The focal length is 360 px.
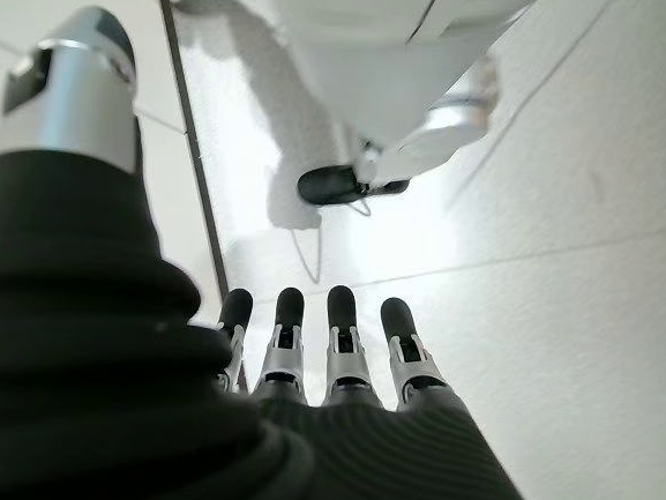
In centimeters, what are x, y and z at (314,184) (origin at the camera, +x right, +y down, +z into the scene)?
(-3.1, -10.8, 58.1)

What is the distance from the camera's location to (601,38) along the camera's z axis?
584mm

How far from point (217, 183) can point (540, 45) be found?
0.556 m

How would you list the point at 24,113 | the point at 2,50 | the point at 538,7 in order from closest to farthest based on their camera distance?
the point at 24,113, the point at 2,50, the point at 538,7

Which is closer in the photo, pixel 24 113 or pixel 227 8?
pixel 24 113

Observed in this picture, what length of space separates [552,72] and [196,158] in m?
0.579

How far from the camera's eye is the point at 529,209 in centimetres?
60.8

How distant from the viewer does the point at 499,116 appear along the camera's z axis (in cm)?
59.5

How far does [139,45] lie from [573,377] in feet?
2.597

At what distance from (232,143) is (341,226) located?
0.231 meters

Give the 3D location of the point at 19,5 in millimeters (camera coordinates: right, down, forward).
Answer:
(-254, -198, 270)

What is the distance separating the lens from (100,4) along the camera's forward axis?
374mm

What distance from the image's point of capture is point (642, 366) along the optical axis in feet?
2.063

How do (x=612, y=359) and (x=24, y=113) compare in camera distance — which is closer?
(x=24, y=113)

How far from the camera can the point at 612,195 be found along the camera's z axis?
0.605 m

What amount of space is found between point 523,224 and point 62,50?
0.650 metres

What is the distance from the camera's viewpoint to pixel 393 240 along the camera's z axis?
1.996 ft

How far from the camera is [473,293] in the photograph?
2.024 ft

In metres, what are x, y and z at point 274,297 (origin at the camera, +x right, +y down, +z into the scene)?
(-0.100, 0.079, 0.608)

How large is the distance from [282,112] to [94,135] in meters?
0.573

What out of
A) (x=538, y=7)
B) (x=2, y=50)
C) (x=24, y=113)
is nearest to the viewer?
(x=24, y=113)

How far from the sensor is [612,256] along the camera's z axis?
61.3 cm

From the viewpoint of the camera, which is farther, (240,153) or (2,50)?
(240,153)
